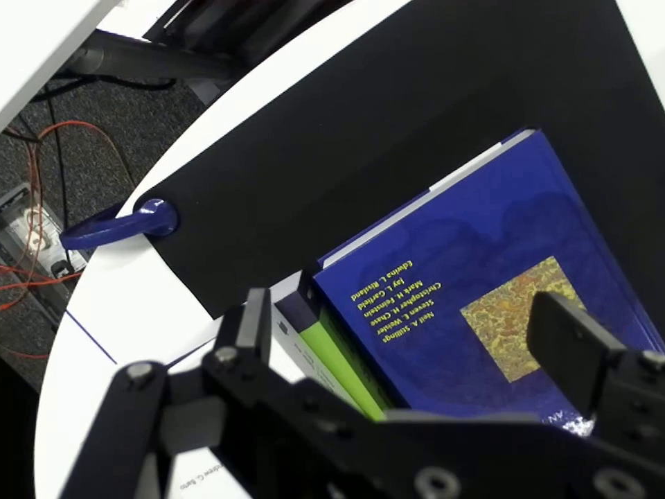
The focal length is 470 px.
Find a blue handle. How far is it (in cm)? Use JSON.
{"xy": [111, 229], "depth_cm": 35.3}
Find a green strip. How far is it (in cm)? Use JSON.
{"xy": [346, 374], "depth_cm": 36.4}
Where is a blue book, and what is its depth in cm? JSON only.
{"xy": [472, 229], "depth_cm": 32.9}
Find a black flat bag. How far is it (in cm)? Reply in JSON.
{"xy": [353, 138], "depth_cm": 35.1}
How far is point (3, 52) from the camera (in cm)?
32.2
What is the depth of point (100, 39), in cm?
40.2
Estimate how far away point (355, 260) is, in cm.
34.3
